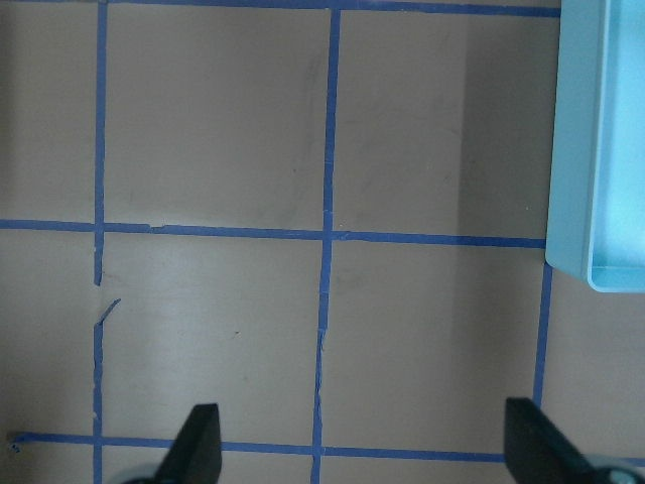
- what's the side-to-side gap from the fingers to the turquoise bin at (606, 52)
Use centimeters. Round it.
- Maybe 22 centimeters right.
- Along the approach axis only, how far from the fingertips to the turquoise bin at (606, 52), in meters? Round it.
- Still 0.25 meters.
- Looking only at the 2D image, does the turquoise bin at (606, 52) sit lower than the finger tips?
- No.
